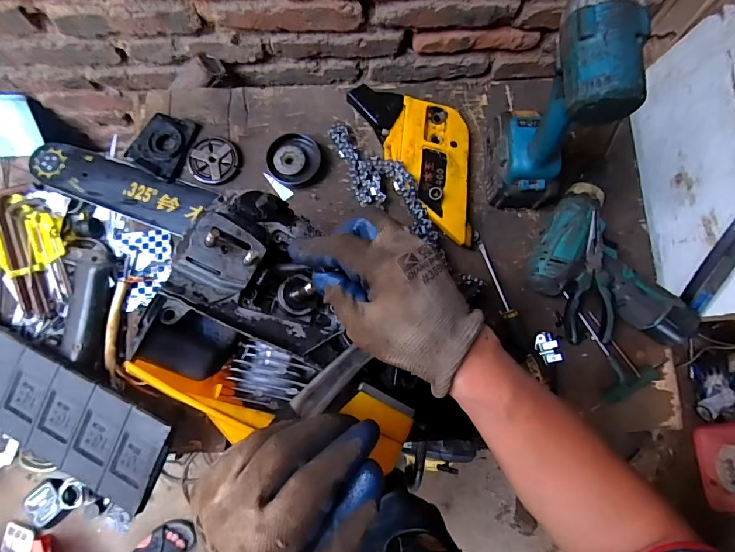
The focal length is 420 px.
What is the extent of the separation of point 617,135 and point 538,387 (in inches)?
16.58

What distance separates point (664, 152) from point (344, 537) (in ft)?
2.063

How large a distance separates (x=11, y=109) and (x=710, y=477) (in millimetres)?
1958

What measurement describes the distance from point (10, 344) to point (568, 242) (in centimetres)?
66.8

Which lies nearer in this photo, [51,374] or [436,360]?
[436,360]

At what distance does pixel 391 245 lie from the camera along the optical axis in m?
0.274

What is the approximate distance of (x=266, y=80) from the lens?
2.599 ft

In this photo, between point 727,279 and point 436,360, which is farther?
point 727,279

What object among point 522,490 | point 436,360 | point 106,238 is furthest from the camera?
point 106,238

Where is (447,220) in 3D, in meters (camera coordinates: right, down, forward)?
(0.099, -0.069, 0.515)

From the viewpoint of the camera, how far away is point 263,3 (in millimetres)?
633

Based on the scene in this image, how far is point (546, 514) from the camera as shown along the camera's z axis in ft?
1.039

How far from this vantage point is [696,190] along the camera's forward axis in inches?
20.45

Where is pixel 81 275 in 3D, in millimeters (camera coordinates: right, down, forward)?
(-349, -1, 509)

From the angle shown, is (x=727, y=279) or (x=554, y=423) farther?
(x=727, y=279)

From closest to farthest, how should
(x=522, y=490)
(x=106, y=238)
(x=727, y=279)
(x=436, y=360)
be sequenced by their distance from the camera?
(x=436, y=360) → (x=522, y=490) → (x=727, y=279) → (x=106, y=238)

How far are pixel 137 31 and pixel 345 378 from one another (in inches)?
26.55

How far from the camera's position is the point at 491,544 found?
1233 mm

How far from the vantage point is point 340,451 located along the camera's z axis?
0.230m

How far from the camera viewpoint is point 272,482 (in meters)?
0.222

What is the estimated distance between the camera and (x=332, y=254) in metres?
0.278

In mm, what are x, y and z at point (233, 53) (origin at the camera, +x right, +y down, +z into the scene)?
(-232, -387, 725)

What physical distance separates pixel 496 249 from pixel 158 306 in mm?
405
